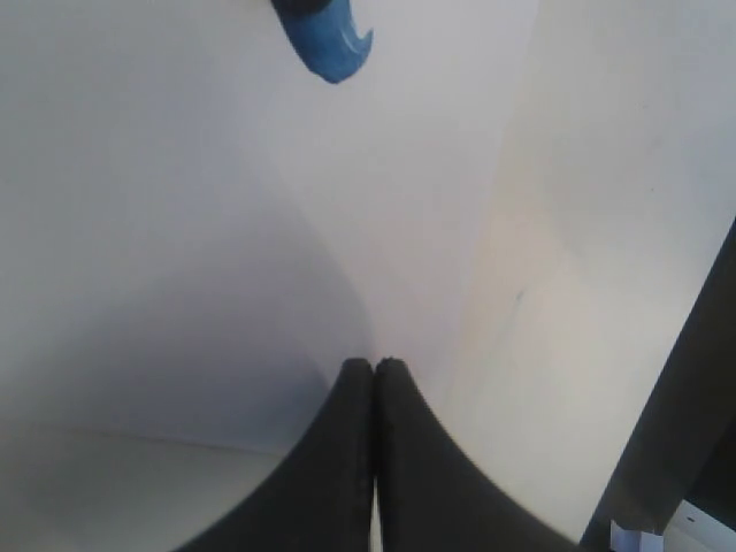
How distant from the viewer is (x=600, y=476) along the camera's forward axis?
20.0cm

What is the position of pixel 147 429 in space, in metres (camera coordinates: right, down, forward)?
(-0.037, 0.030, 0.096)

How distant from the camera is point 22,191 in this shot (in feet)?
0.277

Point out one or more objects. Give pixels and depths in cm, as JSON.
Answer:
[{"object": "paper", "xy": [208, 207], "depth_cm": 10.3}]

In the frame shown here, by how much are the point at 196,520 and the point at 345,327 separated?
0.151 ft

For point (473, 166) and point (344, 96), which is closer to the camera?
point (344, 96)

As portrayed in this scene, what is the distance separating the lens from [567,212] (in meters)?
0.182

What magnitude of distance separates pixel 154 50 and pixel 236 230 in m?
0.034

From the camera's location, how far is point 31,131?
0.085 metres

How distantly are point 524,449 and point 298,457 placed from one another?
4.30 inches

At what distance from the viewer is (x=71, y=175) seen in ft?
0.291

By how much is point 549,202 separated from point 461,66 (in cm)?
5.3

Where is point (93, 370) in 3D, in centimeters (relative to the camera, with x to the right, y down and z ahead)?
(-4.3, 1.9, 9.1)

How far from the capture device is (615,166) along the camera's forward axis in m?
0.202

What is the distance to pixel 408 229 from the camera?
0.445 feet

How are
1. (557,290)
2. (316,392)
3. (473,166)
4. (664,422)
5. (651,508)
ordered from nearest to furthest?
(316,392) < (473,166) < (557,290) < (664,422) < (651,508)

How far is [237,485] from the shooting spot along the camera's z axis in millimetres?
107
